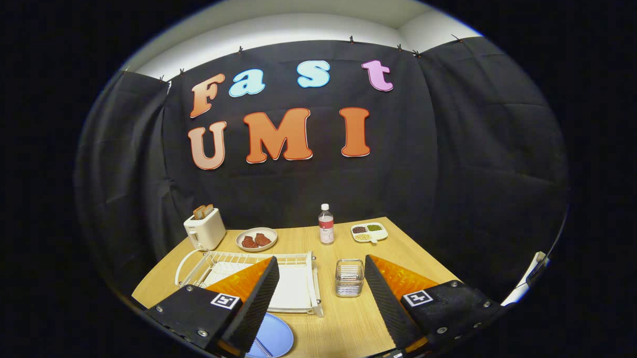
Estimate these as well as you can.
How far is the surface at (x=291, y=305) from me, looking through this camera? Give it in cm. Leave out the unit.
31.6
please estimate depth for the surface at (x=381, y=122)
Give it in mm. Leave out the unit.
816
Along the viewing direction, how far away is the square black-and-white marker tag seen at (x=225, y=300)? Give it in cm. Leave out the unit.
5.7
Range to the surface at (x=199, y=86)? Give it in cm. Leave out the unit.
73.2
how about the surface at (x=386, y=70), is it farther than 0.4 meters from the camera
Yes.
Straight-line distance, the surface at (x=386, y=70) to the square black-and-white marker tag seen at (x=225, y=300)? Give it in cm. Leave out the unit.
118.1
